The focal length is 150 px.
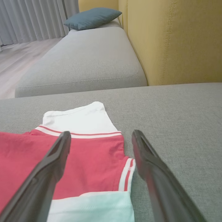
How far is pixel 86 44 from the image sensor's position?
927mm

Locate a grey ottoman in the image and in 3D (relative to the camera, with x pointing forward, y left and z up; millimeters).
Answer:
(83, 64), at (659, 116, 197)

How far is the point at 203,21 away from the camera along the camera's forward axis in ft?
1.417

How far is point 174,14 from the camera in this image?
1.440 feet

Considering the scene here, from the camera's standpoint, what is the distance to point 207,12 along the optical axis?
0.420 metres

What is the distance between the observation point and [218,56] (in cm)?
48.4

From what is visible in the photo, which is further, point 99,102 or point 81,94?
point 81,94

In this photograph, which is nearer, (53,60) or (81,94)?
(81,94)

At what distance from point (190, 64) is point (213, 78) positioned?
9.8cm

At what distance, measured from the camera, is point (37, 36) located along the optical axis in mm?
3453

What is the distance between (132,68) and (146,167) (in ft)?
1.959

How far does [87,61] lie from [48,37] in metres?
3.436

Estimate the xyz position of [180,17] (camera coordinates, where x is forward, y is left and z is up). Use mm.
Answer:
(436, -185, 250)

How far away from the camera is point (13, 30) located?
3388mm

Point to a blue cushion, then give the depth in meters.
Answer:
(93, 17), 1.522 meters

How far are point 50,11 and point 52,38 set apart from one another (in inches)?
19.93

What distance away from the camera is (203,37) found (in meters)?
0.454

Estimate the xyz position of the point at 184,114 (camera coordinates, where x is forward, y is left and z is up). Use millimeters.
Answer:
(303, -140, -7)

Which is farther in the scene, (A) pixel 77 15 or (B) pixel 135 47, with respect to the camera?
(A) pixel 77 15
